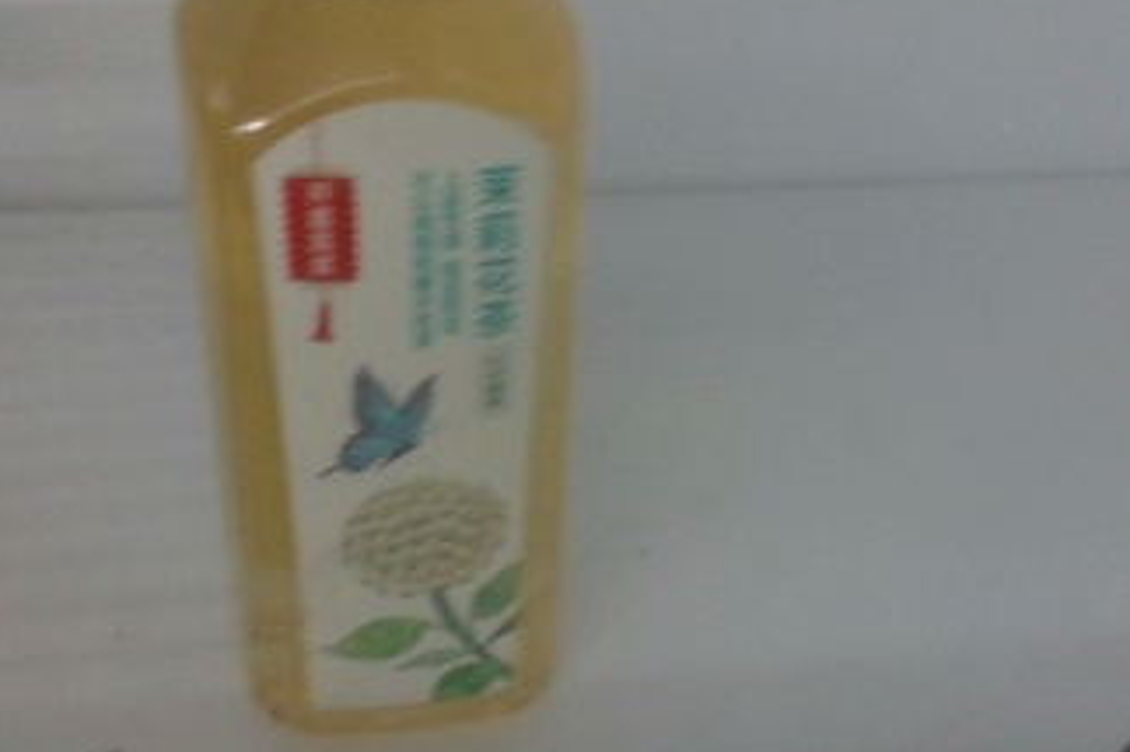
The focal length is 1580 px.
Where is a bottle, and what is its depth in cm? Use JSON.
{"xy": [372, 22], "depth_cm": 22.0}
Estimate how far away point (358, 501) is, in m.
0.264
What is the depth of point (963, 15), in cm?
48.3
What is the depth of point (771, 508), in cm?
36.9
